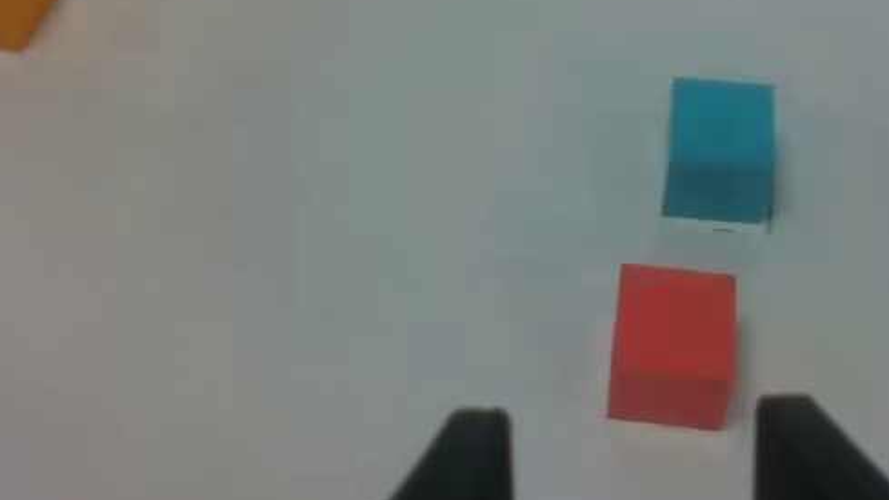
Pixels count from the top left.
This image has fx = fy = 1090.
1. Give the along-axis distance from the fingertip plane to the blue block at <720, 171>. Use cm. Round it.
Something like 27 centimetres.
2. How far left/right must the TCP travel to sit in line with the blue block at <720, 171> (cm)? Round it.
My estimate is 5 centimetres to the right.
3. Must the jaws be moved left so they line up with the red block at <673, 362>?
no
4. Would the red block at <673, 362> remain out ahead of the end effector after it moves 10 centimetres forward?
yes
